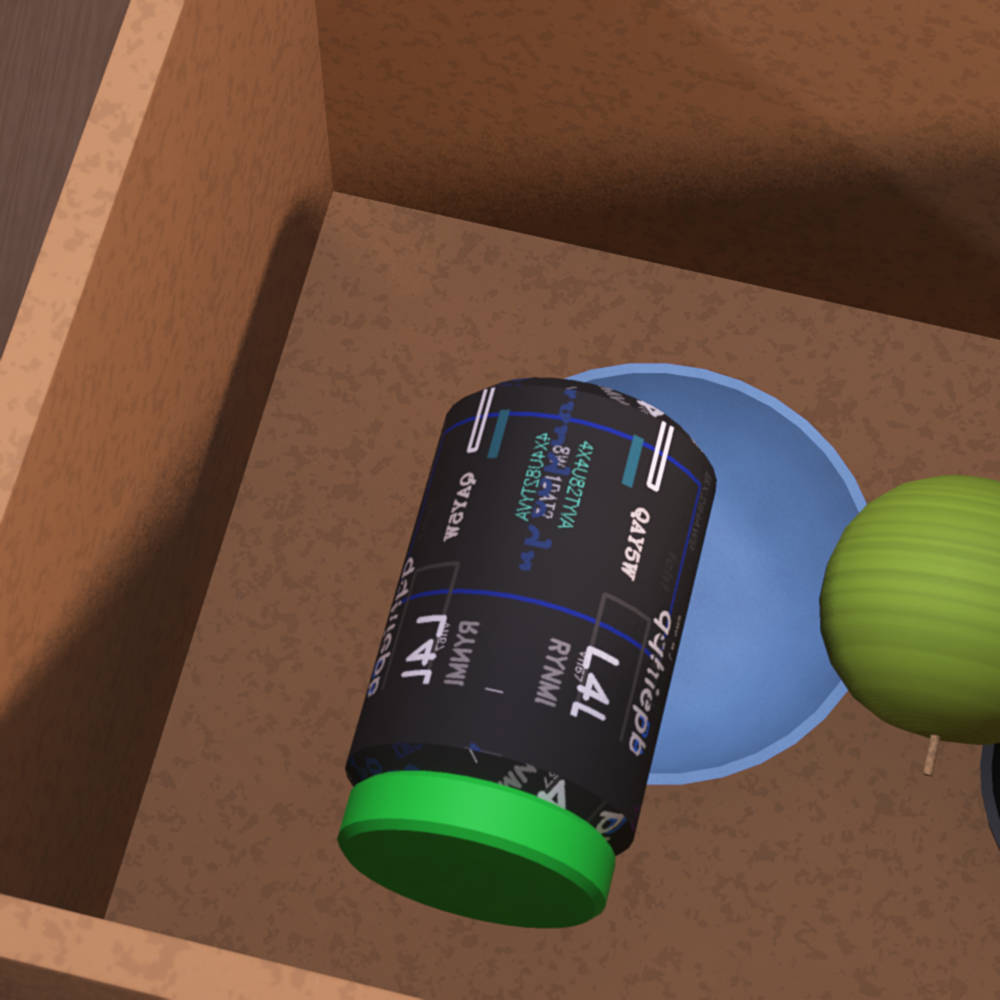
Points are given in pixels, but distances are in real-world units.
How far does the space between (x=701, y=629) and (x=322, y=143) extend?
0.581 ft

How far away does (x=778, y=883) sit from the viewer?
28.43 inches

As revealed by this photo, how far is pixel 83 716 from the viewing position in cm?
63.7

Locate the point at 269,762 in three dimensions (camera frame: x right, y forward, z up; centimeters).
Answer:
(-6.3, 73.4, -7.2)

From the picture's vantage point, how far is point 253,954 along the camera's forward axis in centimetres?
71.3

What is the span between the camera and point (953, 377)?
78.3cm

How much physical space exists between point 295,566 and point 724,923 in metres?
0.16

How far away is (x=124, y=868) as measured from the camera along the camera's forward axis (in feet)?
2.37

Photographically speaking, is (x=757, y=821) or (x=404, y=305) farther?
(x=404, y=305)

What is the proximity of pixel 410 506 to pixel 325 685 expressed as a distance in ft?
0.19

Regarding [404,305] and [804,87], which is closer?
[804,87]

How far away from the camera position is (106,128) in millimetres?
563

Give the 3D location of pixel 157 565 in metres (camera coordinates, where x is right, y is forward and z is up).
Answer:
(-0.087, 0.681, -0.017)

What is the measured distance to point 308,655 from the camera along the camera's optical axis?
2.451 feet

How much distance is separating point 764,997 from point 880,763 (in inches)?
2.89

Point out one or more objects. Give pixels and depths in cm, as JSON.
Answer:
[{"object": "jar", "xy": [528, 654], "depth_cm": 63.6}]

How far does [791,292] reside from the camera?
79.3 centimetres
